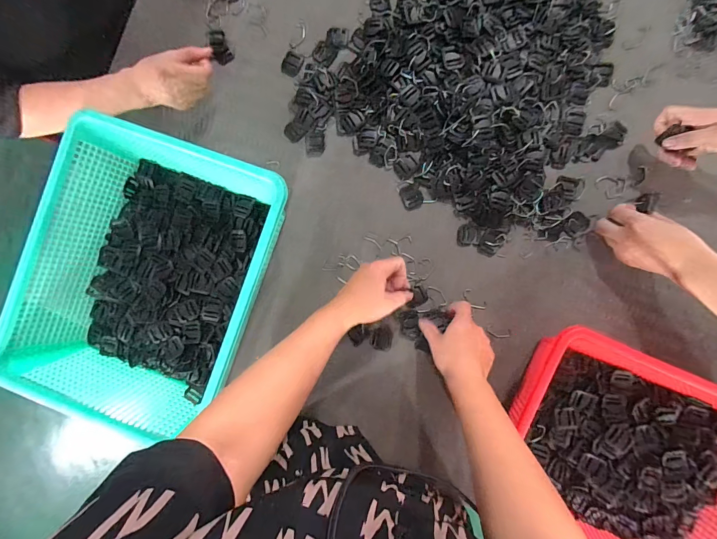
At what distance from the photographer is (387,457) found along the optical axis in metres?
0.538

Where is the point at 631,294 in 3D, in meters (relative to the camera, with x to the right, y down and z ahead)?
(0.402, 0.037, 0.524)

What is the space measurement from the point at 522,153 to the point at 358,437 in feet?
1.536

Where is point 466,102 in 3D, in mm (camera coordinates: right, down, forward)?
(157, -242, 518)

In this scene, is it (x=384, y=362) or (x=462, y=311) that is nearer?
(x=462, y=311)

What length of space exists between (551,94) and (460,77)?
0.141 m

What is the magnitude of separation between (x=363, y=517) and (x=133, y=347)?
1.558 ft

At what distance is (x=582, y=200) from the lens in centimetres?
53.0

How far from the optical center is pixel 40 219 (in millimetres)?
463

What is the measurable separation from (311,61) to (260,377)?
49.2 centimetres

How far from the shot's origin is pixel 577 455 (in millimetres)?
507

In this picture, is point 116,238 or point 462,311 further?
point 116,238

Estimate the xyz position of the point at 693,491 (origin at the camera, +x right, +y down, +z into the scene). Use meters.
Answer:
(0.466, 0.309, 0.494)

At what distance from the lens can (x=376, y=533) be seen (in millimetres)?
258

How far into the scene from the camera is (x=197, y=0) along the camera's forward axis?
0.589 m

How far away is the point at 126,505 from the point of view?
0.224 meters

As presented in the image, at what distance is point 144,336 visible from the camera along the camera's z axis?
560 millimetres

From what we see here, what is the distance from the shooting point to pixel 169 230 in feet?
1.820

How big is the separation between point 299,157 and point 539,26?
40.7cm

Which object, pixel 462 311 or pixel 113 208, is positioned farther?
pixel 113 208

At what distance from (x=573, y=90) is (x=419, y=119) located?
234 millimetres
